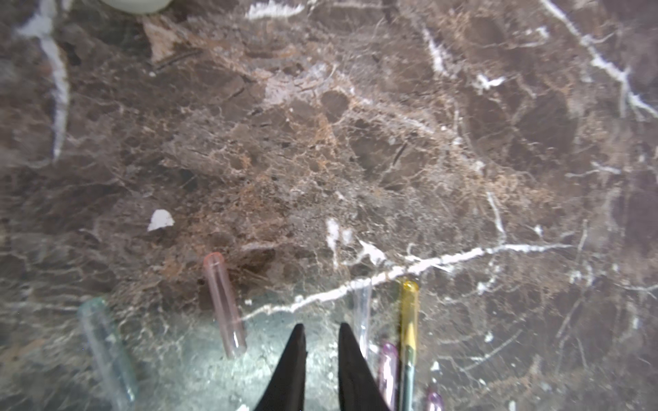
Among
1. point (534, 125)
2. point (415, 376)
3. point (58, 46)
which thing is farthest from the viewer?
point (534, 125)

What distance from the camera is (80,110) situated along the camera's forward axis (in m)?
0.095

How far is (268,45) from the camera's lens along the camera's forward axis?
0.117 m

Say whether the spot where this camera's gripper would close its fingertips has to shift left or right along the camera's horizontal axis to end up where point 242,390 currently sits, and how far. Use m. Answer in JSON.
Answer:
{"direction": "left", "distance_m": 0.041}

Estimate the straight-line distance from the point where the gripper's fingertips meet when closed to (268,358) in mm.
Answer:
49

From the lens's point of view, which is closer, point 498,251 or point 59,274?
point 59,274

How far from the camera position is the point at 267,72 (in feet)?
0.385

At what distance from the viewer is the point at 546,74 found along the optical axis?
182 millimetres

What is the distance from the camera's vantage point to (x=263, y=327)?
0.402 feet

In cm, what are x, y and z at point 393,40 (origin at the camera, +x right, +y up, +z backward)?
(4.4, 9.3, -13.9)

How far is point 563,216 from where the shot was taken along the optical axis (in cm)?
19.7

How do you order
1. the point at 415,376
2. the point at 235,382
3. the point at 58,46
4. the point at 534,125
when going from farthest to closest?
the point at 534,125
the point at 415,376
the point at 235,382
the point at 58,46

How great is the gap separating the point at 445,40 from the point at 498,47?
0.159 ft

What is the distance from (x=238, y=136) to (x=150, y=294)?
8.0cm

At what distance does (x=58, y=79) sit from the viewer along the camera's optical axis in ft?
0.304

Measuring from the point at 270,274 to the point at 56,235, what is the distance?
90 millimetres

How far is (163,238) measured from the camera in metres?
0.107

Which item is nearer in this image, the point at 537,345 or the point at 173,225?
the point at 173,225

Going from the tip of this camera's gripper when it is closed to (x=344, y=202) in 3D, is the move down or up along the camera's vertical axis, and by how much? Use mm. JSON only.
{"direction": "up", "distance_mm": 51}

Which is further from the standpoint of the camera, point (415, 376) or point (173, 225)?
point (415, 376)

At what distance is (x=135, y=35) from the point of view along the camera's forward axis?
0.100 m

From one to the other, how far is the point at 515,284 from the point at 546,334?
0.201 ft

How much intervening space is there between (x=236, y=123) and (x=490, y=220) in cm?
18.3

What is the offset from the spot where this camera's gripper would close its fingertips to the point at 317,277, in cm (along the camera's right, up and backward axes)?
(-0.2, 1.2, -3.5)

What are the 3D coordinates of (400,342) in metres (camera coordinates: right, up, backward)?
(0.052, -0.084, -0.150)

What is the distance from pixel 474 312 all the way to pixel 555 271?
0.095 m

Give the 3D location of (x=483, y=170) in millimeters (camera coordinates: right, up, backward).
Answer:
(117, 23, -166)
